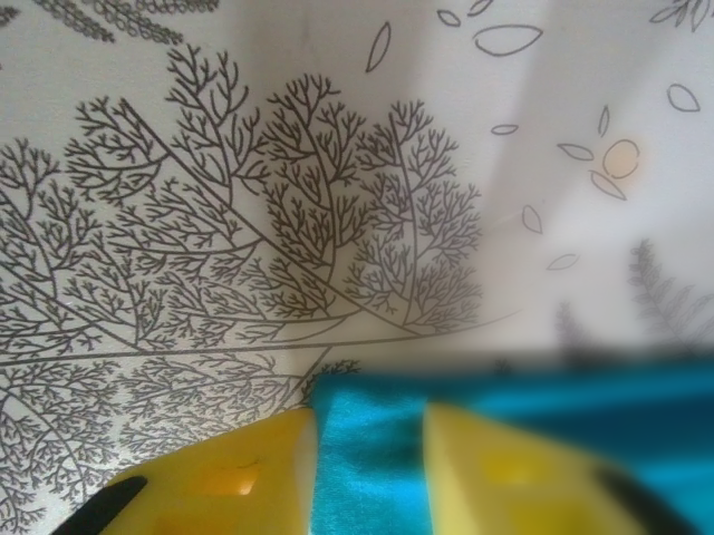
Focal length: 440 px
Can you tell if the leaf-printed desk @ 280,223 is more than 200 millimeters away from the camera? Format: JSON {"answer": false}
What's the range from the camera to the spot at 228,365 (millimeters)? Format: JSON {"answer_mm": 85}
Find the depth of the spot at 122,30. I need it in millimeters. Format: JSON {"answer_mm": 61}
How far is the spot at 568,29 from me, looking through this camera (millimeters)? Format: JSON {"answer_mm": 70}
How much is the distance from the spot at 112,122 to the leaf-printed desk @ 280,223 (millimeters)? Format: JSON {"answer_mm": 30}
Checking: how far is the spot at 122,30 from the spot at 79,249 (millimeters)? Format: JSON {"answer_mm": 35}
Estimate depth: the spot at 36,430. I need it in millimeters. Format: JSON {"answer_mm": 84}
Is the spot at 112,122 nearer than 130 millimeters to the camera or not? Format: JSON {"answer": true}
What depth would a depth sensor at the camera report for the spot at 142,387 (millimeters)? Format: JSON {"answer_mm": 84}
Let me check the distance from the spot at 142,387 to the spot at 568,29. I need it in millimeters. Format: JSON {"answer_mm": 100}
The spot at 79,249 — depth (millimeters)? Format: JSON {"answer_mm": 72}
